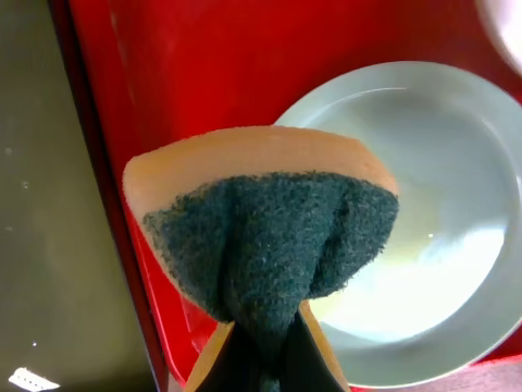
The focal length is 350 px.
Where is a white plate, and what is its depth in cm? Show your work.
Position in the image: (433, 304)
Edges: (400, 62), (459, 367)
Apparent size = √((459 - 400)² + (367 - 62)²) = 311 px
Actual size ≈ 18.5 cm
Distance from the camera = focal length × actual size / apparent size = 350 × 18.5 / 311 = 20.8 cm
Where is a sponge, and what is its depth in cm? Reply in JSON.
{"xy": [264, 201], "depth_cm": 7.4}
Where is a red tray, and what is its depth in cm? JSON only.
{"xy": [203, 64], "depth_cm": 19.0}
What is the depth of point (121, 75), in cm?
18.8
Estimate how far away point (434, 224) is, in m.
0.212
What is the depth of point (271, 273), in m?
0.077
